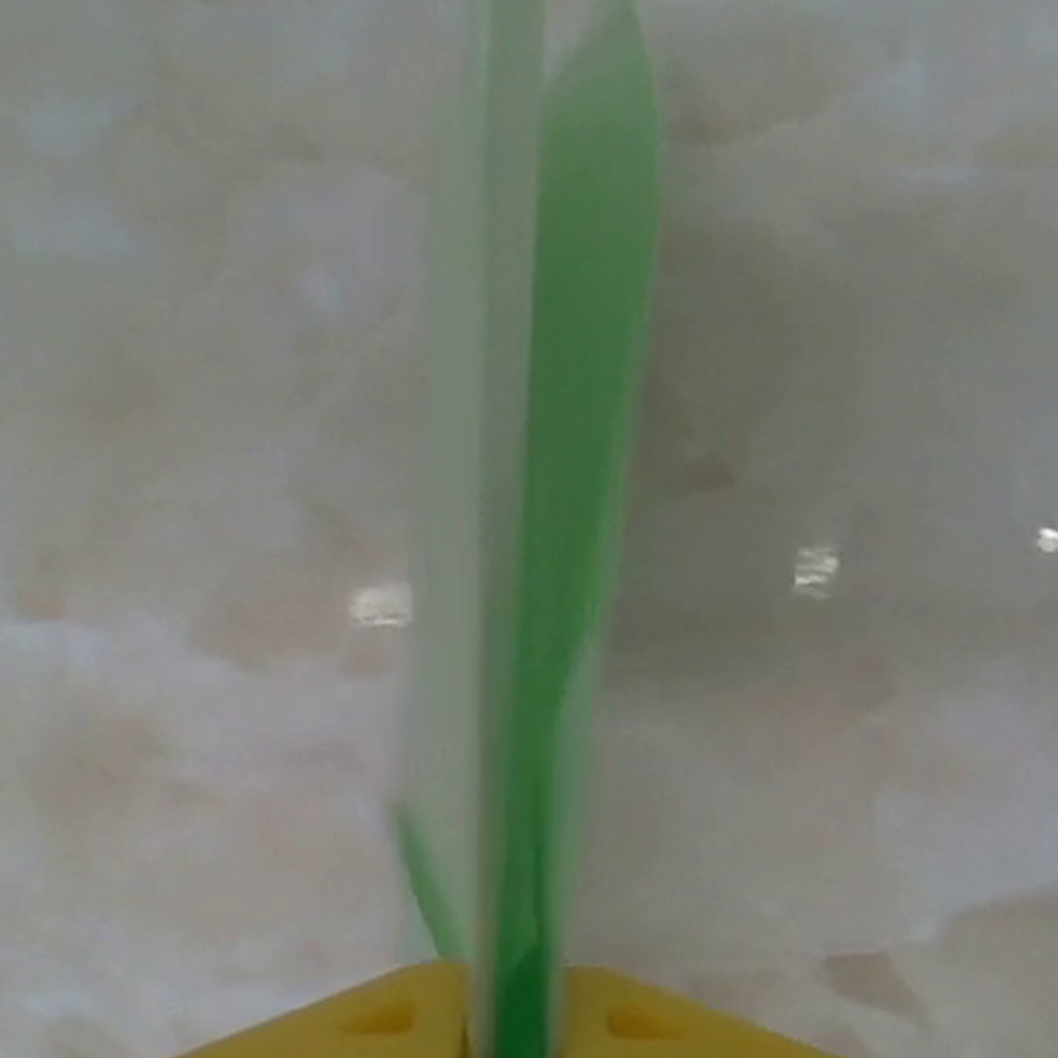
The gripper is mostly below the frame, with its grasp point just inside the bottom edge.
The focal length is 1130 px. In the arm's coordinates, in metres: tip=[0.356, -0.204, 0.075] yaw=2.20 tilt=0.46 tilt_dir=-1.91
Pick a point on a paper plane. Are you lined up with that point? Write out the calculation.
Paper plane: pixel (567, 427)
Spot straight below the gripper: (640, 817)
Gap right in the image ≈ -0.010 m
Gap up in the image ≈ 0.054 m
Image right, in the arm's axes = (cos(yaw), sin(yaw)) = (cos(2.20), sin(2.20)) = (-0.589, 0.808)
Image up, in the arm's axes = (-sin(yaw), cos(yaw)) = (-0.808, -0.589)
Move = gap right × image right + gap up × image up = -0.010 × (-0.589, 0.808) + 0.054 × (-0.808, -0.589) = (-0.038, -0.040) m
Target = tip + move = (0.356, -0.204) + (-0.038, -0.040) = (0.318, -0.244) m
Length of the move = √((-0.038)² + (-0.040)²) = 0.055 m
Lined up (within 0.02 m)? 0.055 ≥ 0.02, so no
